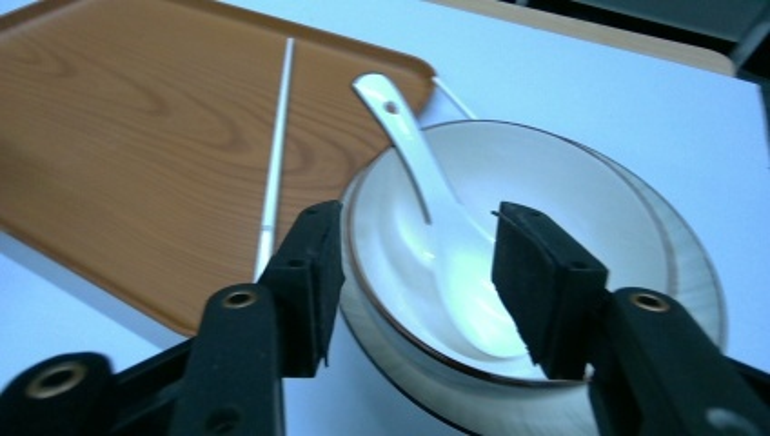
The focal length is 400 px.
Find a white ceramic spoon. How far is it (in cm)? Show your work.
Position in the image: (463, 249)
Edge pixels: (387, 79), (503, 357)
Apparent size = √((503 - 387)² + (357 - 79)²) = 301 px
Real size ≈ 12.5 cm
Distance from the camera = focal length · real size / apparent size = 400 · 12.5 / 301 = 16.6 cm
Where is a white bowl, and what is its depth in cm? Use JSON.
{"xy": [505, 160], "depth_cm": 18.4}
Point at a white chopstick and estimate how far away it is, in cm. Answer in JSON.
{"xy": [278, 129], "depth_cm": 27.7}
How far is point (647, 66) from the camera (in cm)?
35.6
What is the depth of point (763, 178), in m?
0.27
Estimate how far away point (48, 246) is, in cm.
21.1
